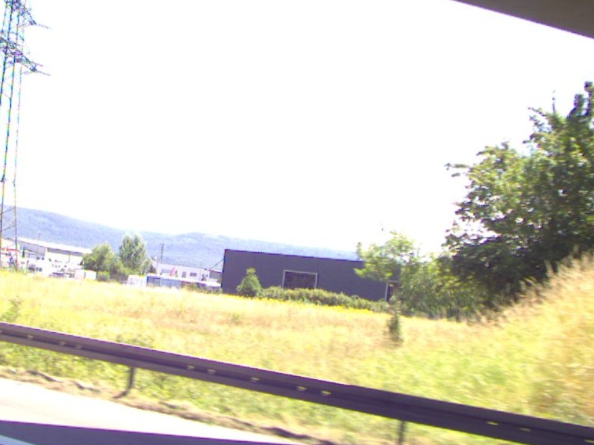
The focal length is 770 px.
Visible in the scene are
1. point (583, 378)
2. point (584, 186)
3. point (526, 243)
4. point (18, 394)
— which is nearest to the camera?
point (18, 394)

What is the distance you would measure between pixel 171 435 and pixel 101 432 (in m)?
0.88

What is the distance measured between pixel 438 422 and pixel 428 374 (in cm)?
548

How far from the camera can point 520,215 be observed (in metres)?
26.4

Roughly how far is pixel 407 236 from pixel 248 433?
13.5 m

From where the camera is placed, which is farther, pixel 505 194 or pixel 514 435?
pixel 505 194

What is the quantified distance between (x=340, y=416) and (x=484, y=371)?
350 cm

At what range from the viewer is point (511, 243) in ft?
86.1

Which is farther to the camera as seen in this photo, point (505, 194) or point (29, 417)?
point (505, 194)

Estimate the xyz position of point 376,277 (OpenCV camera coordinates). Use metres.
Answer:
(2.23, 1.60, 23.38)

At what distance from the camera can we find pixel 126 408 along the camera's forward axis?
10.1 m

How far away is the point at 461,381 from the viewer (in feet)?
46.1

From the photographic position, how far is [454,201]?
91.6 ft

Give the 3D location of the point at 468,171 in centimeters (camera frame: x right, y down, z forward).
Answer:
(594, -168, 2929)

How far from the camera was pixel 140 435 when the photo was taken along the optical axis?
8122 mm

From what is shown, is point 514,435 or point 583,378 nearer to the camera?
point 514,435

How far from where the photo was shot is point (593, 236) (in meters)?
25.8

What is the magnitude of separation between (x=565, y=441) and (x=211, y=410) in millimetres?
5491

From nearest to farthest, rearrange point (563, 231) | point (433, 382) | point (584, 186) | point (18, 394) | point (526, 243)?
point (18, 394), point (433, 382), point (584, 186), point (563, 231), point (526, 243)

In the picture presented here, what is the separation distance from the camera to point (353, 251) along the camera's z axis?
78.1 ft

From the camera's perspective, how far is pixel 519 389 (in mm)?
12947

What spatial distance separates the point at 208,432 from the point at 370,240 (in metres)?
15.2

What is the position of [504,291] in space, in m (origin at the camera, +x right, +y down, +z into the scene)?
(6.52, 2.21, 26.27)
